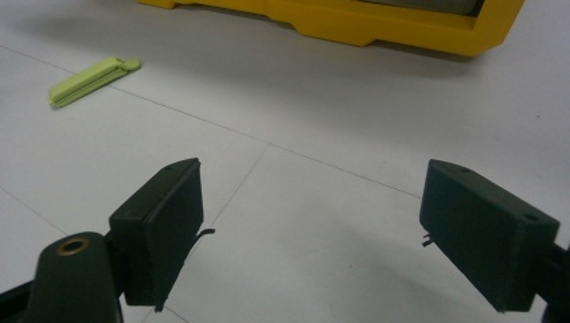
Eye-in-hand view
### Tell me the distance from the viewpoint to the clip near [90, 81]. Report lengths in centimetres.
~20.8 centimetres

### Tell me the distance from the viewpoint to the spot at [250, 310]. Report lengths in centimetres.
~11.4 centimetres

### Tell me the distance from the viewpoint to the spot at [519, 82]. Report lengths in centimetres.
~17.0 centimetres

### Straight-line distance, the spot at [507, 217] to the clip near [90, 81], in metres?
~0.247 metres

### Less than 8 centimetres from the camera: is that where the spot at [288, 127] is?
No

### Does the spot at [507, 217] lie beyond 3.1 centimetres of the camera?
Yes

